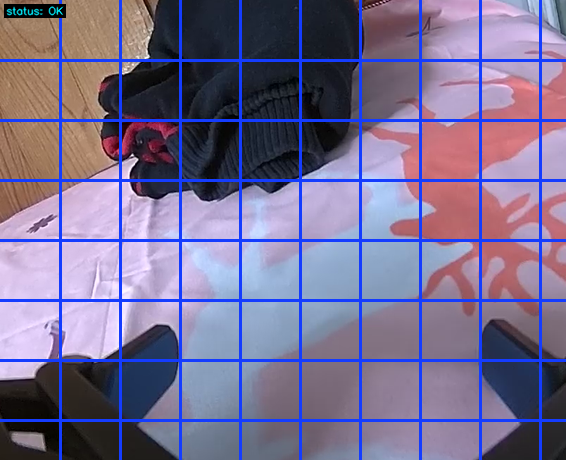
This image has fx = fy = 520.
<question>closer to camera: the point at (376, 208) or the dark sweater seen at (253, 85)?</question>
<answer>The point at (376, 208)</answer>
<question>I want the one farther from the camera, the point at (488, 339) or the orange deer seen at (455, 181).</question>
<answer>The orange deer seen at (455, 181)</answer>
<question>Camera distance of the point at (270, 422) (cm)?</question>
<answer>About 15.4 cm</answer>
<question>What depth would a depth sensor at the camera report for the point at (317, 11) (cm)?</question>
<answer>About 31.9 cm</answer>
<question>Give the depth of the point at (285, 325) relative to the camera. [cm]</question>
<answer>About 18.7 cm</answer>
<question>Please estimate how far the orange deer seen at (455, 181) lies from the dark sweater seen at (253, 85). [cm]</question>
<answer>About 13.0 cm</answer>
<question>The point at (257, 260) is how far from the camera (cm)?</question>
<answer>About 23.2 cm</answer>
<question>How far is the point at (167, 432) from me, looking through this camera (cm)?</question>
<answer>About 16.5 cm</answer>
